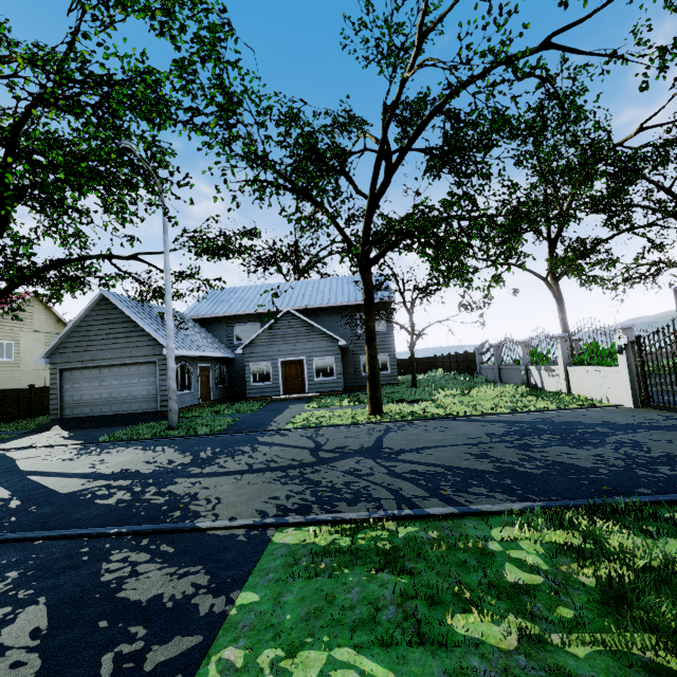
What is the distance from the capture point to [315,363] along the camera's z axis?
69.6ft

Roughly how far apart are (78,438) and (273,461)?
33.1 feet

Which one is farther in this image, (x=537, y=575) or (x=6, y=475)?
(x=6, y=475)

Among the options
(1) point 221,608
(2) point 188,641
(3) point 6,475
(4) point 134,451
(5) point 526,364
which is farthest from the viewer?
(5) point 526,364

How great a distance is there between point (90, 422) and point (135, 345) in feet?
13.1

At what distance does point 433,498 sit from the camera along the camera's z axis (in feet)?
16.1

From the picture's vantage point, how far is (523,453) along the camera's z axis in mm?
6695

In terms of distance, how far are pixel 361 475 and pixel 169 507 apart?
319 centimetres

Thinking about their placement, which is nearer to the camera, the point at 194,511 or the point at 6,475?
the point at 194,511

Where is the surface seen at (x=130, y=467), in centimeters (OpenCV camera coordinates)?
(-496, 306, 807)

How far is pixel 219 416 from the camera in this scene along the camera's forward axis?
15711 millimetres

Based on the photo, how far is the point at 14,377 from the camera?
25.0 meters

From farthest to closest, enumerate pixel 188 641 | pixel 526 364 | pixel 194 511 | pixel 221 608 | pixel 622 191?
pixel 622 191 → pixel 526 364 → pixel 194 511 → pixel 221 608 → pixel 188 641

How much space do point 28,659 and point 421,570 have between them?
3.06 m

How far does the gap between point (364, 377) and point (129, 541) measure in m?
20.1

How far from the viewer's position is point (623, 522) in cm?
385

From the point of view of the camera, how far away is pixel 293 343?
21344mm

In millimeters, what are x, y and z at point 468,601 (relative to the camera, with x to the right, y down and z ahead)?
(1031, 2092, 2693)

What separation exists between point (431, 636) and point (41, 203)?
1837cm

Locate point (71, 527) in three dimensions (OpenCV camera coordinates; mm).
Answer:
(-3911, 2765, 4957)

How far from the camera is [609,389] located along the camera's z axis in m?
11.6

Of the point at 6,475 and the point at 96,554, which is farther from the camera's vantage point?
the point at 6,475

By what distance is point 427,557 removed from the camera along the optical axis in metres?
3.37
